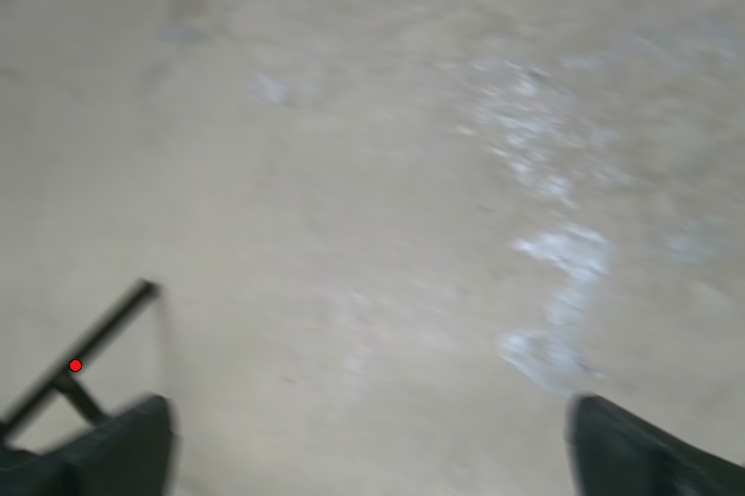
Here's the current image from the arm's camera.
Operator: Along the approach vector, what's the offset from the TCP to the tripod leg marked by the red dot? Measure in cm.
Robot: That'd be 10.7 centimeters.
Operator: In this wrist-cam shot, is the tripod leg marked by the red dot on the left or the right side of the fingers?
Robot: Hmm, left.
